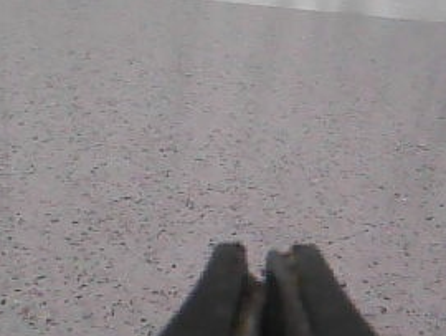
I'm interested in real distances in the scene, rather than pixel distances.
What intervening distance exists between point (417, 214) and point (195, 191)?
4.09 inches

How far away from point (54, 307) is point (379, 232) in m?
0.144

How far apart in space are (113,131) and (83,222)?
10.4 cm

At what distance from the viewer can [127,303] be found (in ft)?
0.964

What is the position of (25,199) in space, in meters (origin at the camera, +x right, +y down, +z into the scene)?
(-0.086, 0.013, 0.362)

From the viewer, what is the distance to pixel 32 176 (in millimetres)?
383

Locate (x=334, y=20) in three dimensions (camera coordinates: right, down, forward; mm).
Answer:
(101, -134, 725)

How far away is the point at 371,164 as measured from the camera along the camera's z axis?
0.424 meters

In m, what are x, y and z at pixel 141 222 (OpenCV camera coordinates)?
(-0.034, 0.023, 0.349)

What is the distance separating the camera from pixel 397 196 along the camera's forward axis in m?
0.391

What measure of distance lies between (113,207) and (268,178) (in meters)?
0.082

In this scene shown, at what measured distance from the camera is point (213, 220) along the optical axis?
355 millimetres

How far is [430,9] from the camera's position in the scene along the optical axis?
757 mm

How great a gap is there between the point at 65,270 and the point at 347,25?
462 millimetres

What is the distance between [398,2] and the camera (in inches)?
29.71

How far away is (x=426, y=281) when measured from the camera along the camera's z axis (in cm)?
32.1

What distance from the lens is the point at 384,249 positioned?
34.2cm
